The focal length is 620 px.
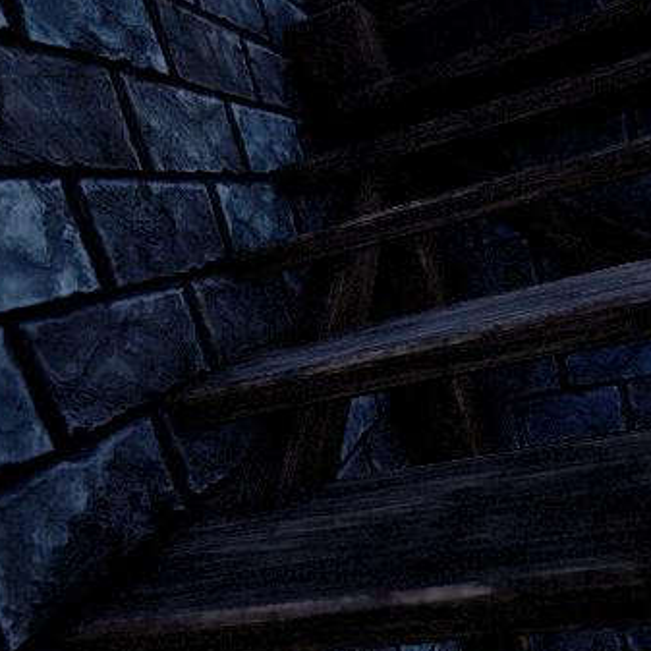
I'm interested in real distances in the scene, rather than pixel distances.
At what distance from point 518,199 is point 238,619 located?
828 mm

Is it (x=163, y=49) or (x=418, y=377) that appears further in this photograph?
(x=163, y=49)

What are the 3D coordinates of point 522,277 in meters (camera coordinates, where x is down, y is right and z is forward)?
(-0.16, 0.68, 2.04)

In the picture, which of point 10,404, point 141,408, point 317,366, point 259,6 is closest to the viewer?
point 10,404

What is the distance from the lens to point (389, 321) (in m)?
1.22

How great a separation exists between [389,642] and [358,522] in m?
0.20

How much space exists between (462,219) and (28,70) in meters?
0.72

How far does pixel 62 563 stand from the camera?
851 mm

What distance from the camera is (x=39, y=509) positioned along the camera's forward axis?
2.76ft

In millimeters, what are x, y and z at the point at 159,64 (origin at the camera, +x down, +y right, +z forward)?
(-504, -305, 1312)

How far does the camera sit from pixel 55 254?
38.1 inches

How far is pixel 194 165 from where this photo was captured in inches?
52.6

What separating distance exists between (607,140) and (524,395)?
0.90 metres

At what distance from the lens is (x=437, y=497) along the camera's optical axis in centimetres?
81

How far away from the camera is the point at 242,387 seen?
1.02 meters

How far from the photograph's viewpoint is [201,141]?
138 centimetres

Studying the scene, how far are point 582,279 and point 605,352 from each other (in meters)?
1.09

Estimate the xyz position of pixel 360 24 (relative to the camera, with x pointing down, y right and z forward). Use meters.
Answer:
(-0.86, 0.12, 1.82)

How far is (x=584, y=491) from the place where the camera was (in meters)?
0.69

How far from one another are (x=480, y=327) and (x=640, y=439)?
271 mm

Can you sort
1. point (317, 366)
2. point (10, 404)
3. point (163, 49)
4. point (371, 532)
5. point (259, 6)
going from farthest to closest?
point (259, 6)
point (163, 49)
point (317, 366)
point (10, 404)
point (371, 532)

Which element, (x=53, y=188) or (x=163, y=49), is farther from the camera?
(x=163, y=49)

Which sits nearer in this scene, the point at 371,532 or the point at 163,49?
the point at 371,532
